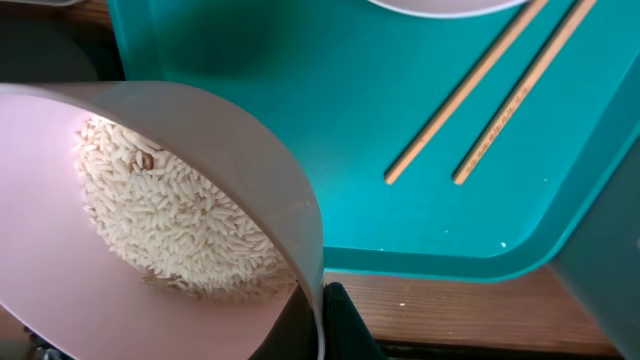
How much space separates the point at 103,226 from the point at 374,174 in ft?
0.53

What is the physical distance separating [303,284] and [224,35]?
158 mm

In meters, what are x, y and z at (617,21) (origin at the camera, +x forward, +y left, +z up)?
(0.169, -0.156, 0.084)

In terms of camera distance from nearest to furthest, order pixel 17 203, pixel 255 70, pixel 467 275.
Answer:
pixel 17 203 < pixel 255 70 < pixel 467 275

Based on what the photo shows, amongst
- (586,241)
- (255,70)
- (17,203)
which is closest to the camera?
(17,203)

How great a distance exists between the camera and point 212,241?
0.12m

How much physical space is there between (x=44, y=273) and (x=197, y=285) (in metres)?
0.05

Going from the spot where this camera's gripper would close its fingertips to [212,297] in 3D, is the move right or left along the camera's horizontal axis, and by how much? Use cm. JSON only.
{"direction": "left", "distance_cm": 4.4}

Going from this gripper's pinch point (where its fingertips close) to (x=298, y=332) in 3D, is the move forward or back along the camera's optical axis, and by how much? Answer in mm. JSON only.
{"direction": "back", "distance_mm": 32}

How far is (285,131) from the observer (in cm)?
21.4

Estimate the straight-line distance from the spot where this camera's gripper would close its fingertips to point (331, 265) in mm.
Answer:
173

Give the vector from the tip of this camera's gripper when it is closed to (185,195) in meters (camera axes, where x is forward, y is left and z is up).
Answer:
(0.023, 0.048, 0.028)

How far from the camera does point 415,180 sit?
23.1 cm

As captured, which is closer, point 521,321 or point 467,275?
point 467,275

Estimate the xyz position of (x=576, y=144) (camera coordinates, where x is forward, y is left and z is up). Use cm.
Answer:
(21.0, -16.7, 2.4)

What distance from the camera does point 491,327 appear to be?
0.33 metres

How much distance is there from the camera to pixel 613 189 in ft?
0.68

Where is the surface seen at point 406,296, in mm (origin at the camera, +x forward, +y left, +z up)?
(307, -81, -109)

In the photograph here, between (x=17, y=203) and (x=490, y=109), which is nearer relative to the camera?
(x=17, y=203)

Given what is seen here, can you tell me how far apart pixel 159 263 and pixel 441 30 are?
0.18 meters

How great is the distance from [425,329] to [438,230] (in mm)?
140

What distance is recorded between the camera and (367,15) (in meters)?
0.17

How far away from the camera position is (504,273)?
0.26 meters

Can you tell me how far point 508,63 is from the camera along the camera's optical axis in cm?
18.3

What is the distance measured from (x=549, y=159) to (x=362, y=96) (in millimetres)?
135

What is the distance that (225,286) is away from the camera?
0.13 metres

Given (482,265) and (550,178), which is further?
(482,265)
